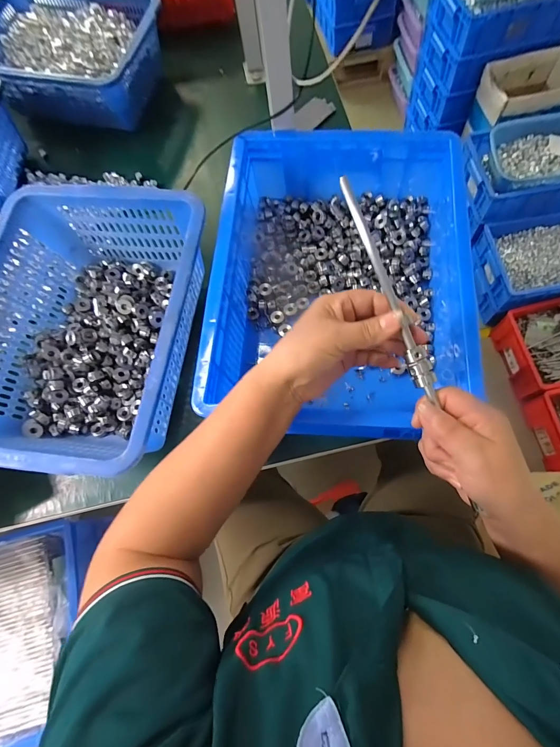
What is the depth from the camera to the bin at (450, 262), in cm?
43.6
